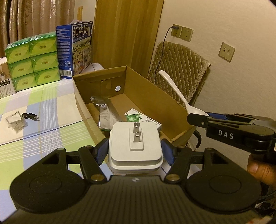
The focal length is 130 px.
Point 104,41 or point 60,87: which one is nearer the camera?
Point 60,87

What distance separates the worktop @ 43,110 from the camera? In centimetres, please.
40.6 cm

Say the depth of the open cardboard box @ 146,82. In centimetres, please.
41.2 cm

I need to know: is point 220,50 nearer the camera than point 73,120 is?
Nope

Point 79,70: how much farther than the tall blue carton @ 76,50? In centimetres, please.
10.2 cm

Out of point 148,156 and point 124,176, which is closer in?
Point 124,176

